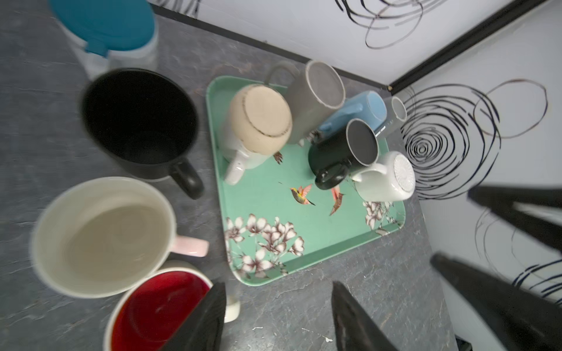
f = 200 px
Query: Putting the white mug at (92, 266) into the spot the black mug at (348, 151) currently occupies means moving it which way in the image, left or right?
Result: Right.
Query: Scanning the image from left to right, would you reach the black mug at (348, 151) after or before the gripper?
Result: After.
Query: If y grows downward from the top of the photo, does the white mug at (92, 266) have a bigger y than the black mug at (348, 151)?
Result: Yes.
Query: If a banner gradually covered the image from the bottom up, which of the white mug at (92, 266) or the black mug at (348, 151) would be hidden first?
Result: The white mug.
